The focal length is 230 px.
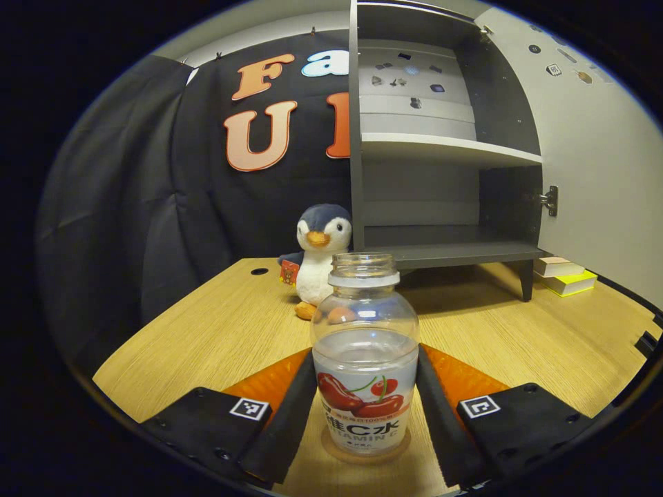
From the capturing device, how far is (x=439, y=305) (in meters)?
0.39

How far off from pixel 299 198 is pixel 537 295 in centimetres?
81.2

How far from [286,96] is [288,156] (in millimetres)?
316

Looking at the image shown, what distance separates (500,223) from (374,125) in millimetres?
457

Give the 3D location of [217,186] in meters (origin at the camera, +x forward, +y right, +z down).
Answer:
(0.822, -0.497, -0.295)

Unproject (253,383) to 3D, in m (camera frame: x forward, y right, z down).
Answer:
(0.092, -0.045, 0.080)

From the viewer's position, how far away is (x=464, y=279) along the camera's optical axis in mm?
483

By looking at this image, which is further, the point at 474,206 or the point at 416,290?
the point at 474,206

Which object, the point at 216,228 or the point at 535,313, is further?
the point at 216,228

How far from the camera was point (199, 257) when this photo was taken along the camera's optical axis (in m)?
0.86

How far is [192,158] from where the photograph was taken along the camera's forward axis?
77.0 cm

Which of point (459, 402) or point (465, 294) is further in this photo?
point (465, 294)

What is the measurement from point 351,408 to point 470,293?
436 millimetres

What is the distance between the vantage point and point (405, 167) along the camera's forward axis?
0.53 m

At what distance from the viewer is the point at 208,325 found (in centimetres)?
37.5

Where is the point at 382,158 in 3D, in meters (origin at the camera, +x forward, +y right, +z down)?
(0.435, 0.105, -0.224)

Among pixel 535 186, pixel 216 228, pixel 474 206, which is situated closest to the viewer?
pixel 535 186

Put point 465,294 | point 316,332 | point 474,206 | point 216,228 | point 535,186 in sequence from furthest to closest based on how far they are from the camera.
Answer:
1. point 216,228
2. point 474,206
3. point 465,294
4. point 535,186
5. point 316,332

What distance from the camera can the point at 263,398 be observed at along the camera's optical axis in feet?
0.26

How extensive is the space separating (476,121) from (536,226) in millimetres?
442

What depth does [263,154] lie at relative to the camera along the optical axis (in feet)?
2.47

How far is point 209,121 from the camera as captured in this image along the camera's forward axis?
738 mm

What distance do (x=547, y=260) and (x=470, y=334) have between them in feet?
0.95
